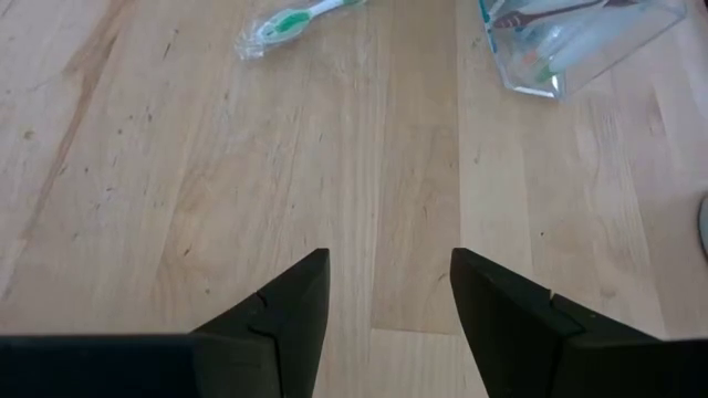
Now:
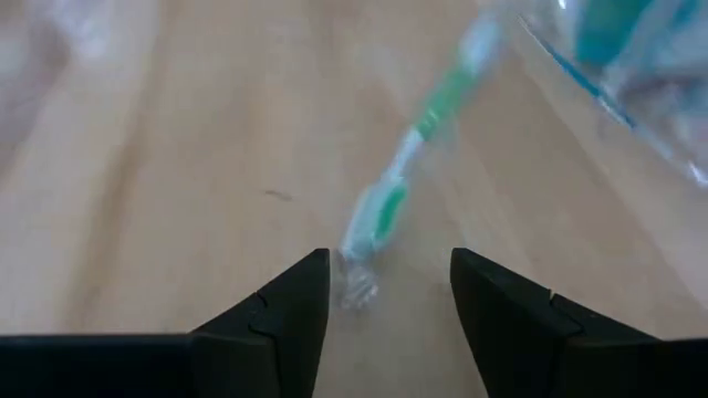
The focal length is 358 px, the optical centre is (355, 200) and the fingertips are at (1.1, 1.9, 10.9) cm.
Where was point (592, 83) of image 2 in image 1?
[488, 8]
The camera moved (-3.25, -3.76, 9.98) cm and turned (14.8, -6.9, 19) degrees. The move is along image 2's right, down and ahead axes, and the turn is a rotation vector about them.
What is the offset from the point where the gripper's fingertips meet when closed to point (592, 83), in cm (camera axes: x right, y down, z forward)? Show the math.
In image 1: (488, 8)
Lens distortion: small
Corrected for the turn = (488, 8) rotated by (-14.8, 6.9, -19) degrees = (469, 72)
Disparity in x = 469 - 592 = -123 px
Pixels from centre = 469 - 355 = 114 px
Depth = (focal length × move right - pixels from centre × move ahead) / disparity = (358 × (-3.25) - 114 × 9.98) / (-123) = (-1163.5 - 1137.72) / (-123) = -2301.22 / (-123) = 18.7 cm
Right of the camera = (x - centre x) × depth / focal length = (592 - 355) × 18.7 / 358 = 12.4 cm
Down from the camera = (y - centre y) × depth / focal length = (83 - 200) × 18.7 / 358 = -6.1 cm
Offset = (right, down, depth) - fingertips = (12.4, -6.1, 18.7) - (1.1, 1.9, 10.9) = (11.3, -8.0, 7.8) cm
If I closed now, would that point be between the fingertips? no
